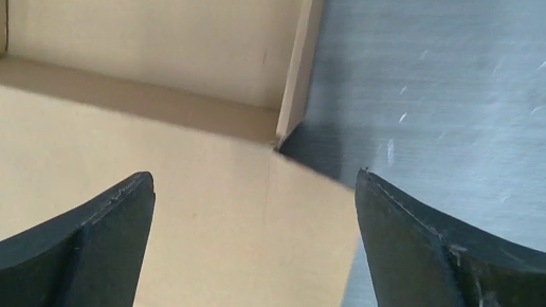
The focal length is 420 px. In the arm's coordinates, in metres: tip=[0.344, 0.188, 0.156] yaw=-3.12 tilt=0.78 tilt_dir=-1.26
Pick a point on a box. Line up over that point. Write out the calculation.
Box: pixel (125, 15)
Where the gripper would land: (312, 126)
Offset right in the image ~ -0.142 m
Offset up in the image ~ 0.080 m
Image right, in the arm's axes = (cos(yaw), sin(yaw)) = (cos(-3.12), sin(-3.12)) = (-1.000, -0.022)
Image up, in the arm's axes = (-sin(yaw), cos(yaw)) = (0.022, -1.000)
Move = offset right * image right + offset up * image up = -0.142 * (-1.000, -0.022) + 0.080 * (0.022, -1.000) = (0.144, -0.077) m
Target = tip + move = (0.344, 0.188) + (0.144, -0.077) = (0.488, 0.111) m
Length of the move = sqrt(0.144**2 + (-0.077)**2) = 0.163 m
Lined up already (within 0.02 m)? 0.163 >= 0.02, so no
